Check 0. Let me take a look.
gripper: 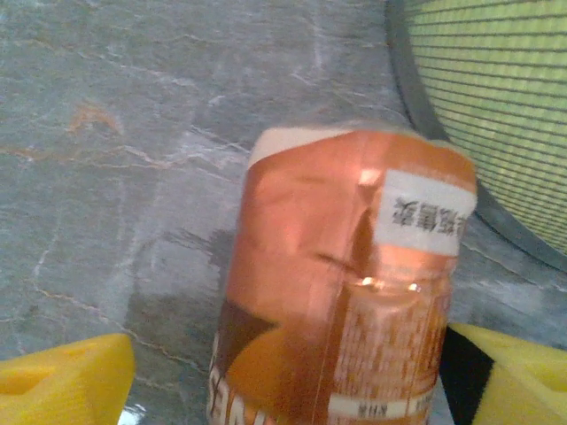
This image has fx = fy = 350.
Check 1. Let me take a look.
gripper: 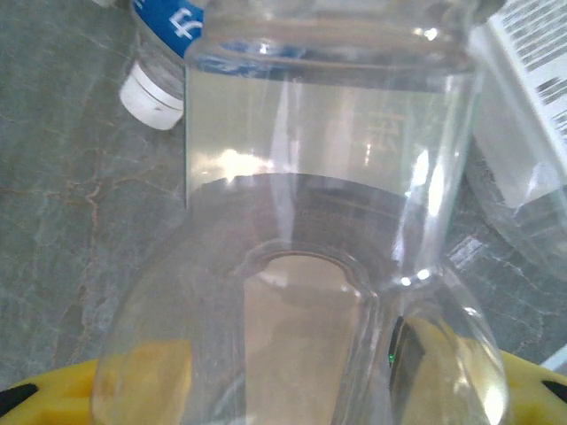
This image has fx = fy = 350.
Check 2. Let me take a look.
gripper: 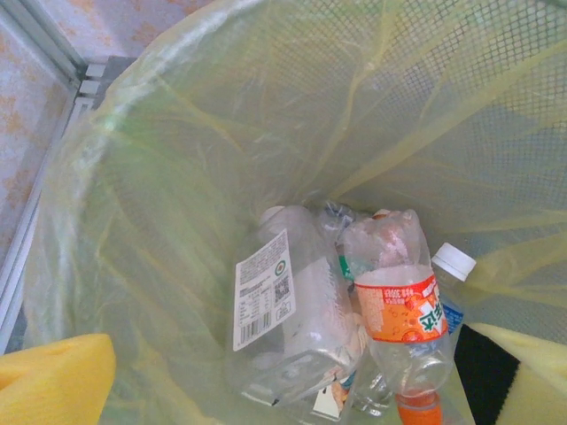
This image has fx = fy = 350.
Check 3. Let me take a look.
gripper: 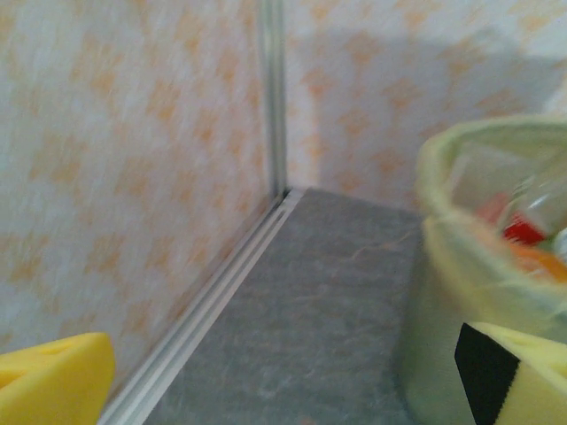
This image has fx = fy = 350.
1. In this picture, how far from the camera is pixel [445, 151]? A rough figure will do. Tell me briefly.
300 millimetres.
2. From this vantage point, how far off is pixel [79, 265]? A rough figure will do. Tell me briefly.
About 364 millimetres from the camera.
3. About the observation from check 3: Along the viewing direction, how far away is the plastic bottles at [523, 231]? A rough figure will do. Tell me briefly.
Maybe 321 millimetres.
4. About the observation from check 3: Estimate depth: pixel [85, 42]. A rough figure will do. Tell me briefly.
Close to 308 millimetres.
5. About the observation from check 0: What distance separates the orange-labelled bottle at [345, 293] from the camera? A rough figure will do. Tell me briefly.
I'd estimate 69 millimetres.
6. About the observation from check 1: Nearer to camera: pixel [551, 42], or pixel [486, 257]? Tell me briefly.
I'd say pixel [551, 42].
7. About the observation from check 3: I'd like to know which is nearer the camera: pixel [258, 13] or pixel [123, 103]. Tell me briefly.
I'd say pixel [123, 103].
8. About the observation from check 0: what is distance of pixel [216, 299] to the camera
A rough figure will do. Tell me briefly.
About 123 millimetres from the camera.
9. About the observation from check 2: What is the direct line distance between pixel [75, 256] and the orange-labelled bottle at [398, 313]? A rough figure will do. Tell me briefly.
Somewhere around 200 millimetres.
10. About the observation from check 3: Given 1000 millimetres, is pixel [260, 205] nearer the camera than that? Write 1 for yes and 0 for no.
1
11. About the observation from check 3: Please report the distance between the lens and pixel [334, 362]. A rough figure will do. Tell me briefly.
Somewhere near 446 millimetres.
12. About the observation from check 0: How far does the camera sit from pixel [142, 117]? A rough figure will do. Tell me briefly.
128 millimetres.
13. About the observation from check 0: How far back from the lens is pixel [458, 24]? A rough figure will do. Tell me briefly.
Close to 97 millimetres.
